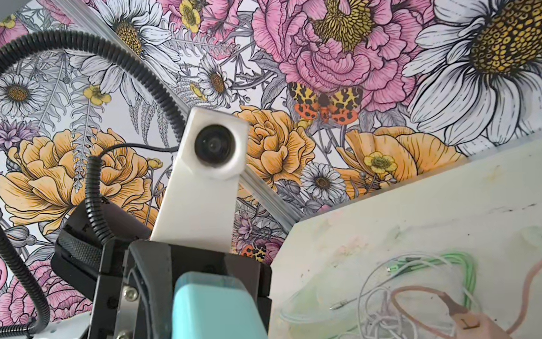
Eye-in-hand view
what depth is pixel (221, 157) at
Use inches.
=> About 6.8 in.
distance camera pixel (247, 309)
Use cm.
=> About 8.8 cm.
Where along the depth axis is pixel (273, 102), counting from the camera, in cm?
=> About 78.4 cm.
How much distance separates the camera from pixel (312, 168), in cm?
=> About 86.2 cm.
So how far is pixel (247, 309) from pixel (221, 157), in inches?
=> About 3.9 in.
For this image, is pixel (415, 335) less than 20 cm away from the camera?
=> No.
